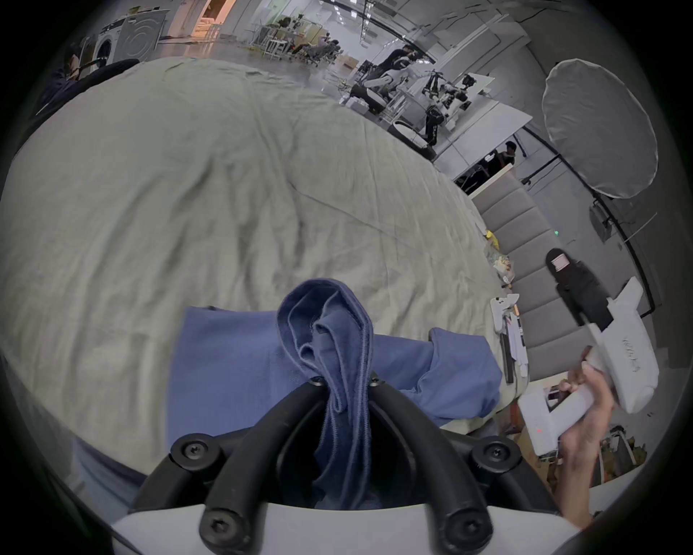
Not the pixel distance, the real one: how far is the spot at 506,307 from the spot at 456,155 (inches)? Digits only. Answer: 120.1
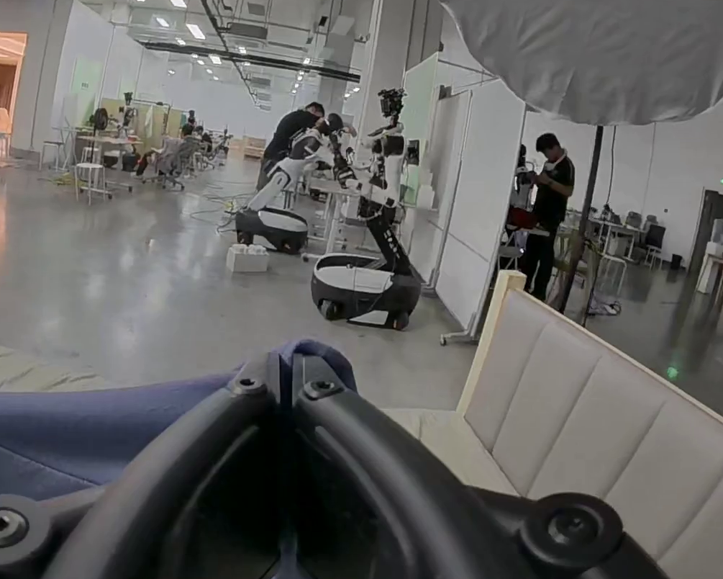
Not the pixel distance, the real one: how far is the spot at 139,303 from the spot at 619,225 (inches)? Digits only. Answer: 352.8
